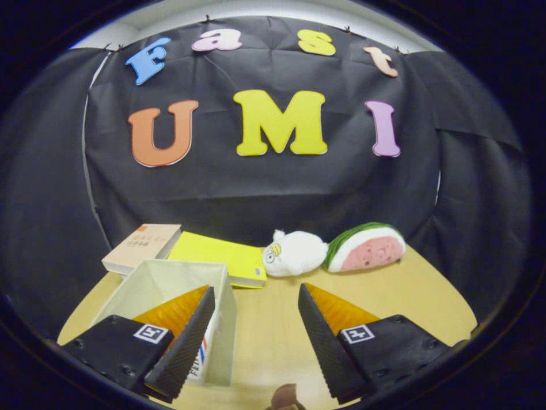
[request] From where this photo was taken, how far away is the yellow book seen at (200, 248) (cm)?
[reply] 49.6 cm
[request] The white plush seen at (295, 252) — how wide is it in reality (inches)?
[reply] 7.1 in
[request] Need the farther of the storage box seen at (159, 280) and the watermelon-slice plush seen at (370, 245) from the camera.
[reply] the watermelon-slice plush
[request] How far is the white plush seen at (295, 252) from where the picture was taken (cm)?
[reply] 46.8 cm
